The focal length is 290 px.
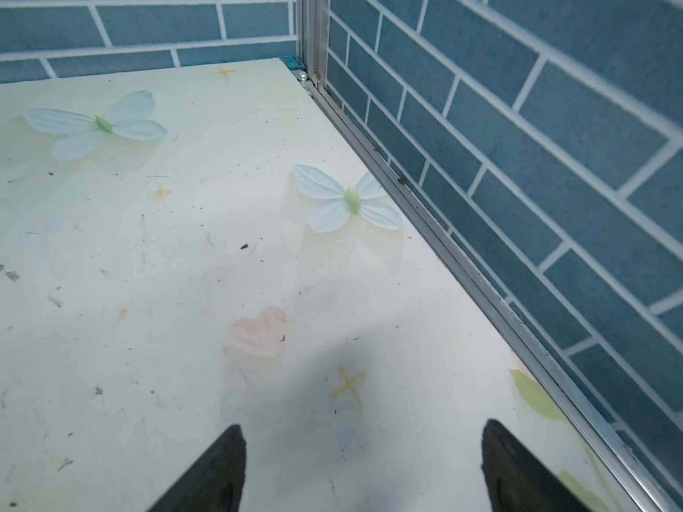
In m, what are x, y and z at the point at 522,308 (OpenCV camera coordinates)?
(0.174, 0.047, 0.270)

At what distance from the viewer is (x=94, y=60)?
0.363 metres

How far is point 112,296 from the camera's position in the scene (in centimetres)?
20.2

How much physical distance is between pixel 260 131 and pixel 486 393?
0.307 meters

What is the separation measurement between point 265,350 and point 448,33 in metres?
0.282

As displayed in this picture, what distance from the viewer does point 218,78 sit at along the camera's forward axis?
369 millimetres

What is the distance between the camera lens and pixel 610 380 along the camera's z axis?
0.705 ft

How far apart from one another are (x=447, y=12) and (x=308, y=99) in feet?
0.573

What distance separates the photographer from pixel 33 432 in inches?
6.18

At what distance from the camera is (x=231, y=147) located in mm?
302

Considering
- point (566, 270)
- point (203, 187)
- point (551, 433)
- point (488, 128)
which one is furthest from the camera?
point (203, 187)

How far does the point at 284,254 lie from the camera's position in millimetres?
235

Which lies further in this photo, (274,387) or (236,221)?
(236,221)

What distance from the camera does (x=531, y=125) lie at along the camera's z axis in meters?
0.215

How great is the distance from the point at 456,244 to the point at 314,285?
0.181 metres

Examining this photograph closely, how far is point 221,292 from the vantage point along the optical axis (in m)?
0.212

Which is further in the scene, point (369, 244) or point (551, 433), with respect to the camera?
point (369, 244)

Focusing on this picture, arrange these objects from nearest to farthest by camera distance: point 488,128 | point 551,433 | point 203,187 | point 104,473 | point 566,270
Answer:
point 104,473
point 551,433
point 566,270
point 488,128
point 203,187

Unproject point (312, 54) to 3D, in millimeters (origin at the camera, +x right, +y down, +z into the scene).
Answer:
(-40, -274, 444)

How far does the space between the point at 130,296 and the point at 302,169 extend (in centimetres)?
17.3

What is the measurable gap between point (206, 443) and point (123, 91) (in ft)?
1.128

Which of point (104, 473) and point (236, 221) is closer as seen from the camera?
point (104, 473)

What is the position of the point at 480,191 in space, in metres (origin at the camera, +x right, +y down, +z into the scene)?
(0.133, -0.057, 0.274)
